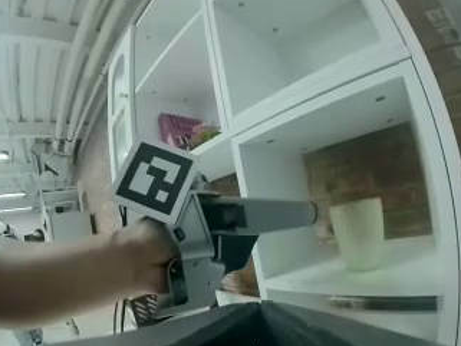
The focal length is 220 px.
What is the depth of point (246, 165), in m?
0.356
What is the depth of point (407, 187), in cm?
45.7
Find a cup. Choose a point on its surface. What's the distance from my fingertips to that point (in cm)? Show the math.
Where the fingertips would meet: at (248, 300), depth ≈ 10.7 cm
Cup: at (358, 231), depth ≈ 27.8 cm
Forward = object depth − fingertip depth = 27.8 − 10.7 = 17.1 cm
Right of the fingertips ≈ 13.8 cm
Down from the fingertips ≈ -0.8 cm
Total distance = √(forward² + right² + down²) = √(17.1² + 13.8² + (-0.8)²) = 22.0 cm
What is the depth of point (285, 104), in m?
0.288
